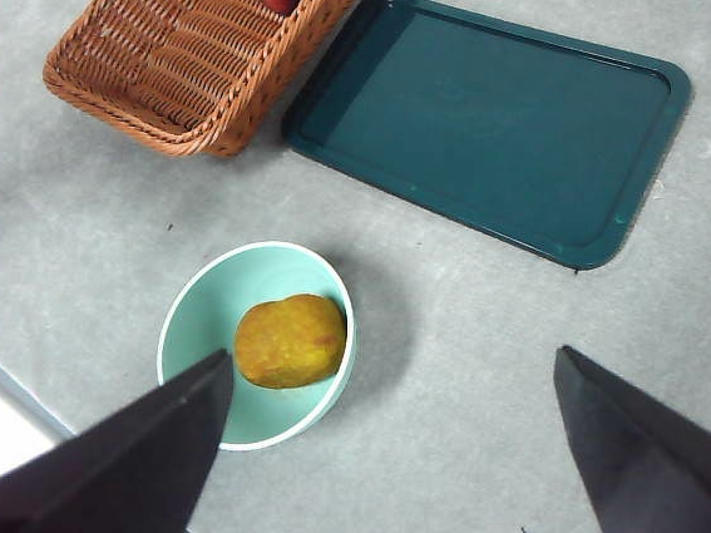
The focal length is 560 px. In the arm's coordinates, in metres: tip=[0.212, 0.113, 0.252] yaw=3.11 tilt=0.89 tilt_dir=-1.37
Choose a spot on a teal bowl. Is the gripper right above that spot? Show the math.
Teal bowl: at (196, 309)
Spot straight below the gripper: (501, 470)
Offset right in the picture ≈ -0.175 m
Offset up in the picture ≈ 0.089 m
Picture right, in the arm's axes = (cos(yaw), sin(yaw)) = (cos(3.11), sin(3.11)) = (-1.000, 0.032)
Picture up, in the arm's axes = (-sin(yaw), cos(yaw)) = (-0.032, -1.000)
Move = offset right × picture right + offset up × picture up = -0.175 × (-1.000, 0.032) + 0.089 × (-0.032, -1.000) = (0.172, -0.095) m
Goal = tip + move = (0.212, 0.113) + (0.172, -0.095) = (0.384, 0.018) m
Distance to move = √(0.172² + (-0.095)²) = 0.196 m
Lined up (within 0.02 m)? 0.196 ≥ 0.02, so no
